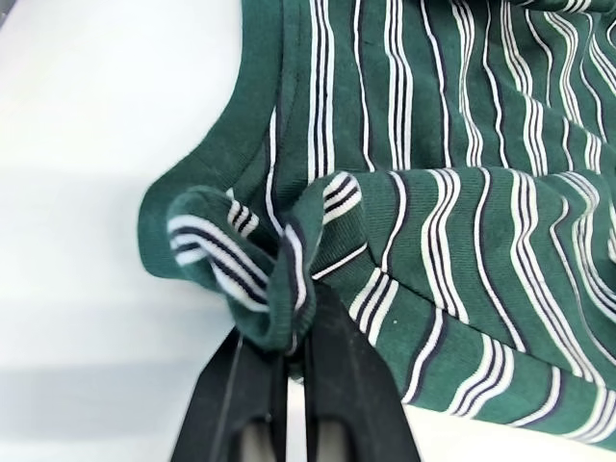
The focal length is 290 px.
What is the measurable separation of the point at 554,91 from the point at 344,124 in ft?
0.50

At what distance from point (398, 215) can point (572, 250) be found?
9.9 centimetres

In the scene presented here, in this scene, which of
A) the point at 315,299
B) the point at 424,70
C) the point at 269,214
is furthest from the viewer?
the point at 424,70

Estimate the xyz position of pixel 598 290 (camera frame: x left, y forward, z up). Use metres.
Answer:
(-0.144, 0.142, -0.018)

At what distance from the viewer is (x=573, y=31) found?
0.18m

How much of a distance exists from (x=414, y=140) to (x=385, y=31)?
0.183 ft

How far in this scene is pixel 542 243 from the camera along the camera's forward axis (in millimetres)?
134

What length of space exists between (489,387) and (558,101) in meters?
0.18

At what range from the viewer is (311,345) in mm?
63

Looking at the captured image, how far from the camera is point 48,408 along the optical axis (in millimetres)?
89

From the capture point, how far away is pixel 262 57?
0.376ft

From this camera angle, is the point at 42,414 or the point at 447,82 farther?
the point at 447,82

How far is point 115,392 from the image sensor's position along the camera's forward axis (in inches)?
3.66

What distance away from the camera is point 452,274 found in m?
0.12

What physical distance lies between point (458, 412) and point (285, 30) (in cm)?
16.9

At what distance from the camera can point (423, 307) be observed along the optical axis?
0.364 ft

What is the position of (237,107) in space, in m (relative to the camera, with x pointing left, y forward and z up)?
(0.025, 0.107, 0.054)

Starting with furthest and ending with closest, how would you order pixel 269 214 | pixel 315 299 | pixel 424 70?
pixel 424 70, pixel 269 214, pixel 315 299

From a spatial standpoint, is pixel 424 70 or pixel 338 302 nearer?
pixel 338 302

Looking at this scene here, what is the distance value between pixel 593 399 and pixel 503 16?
8.09 inches

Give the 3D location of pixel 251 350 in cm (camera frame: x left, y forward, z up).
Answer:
(1.1, 6.3, -2.1)

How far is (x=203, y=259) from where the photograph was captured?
0.07 meters

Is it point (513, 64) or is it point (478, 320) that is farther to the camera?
point (513, 64)
